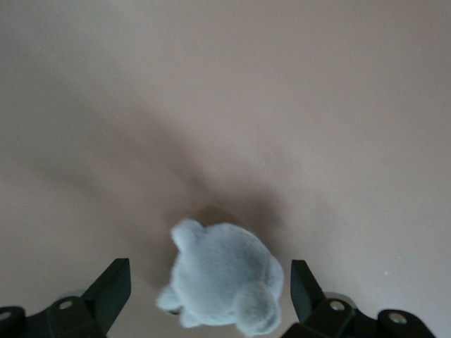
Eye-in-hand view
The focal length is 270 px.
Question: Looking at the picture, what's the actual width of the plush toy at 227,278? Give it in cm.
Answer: 8.8

